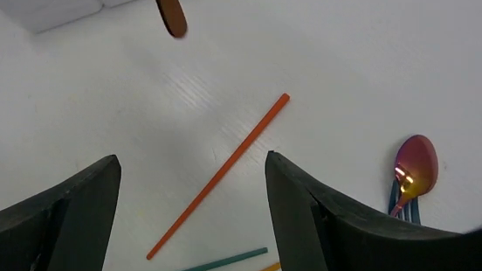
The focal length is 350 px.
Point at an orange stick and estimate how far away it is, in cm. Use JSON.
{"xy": [285, 97], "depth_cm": 31.0}
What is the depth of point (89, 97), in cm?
35.1
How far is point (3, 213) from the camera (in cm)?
8.6
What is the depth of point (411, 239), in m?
0.043
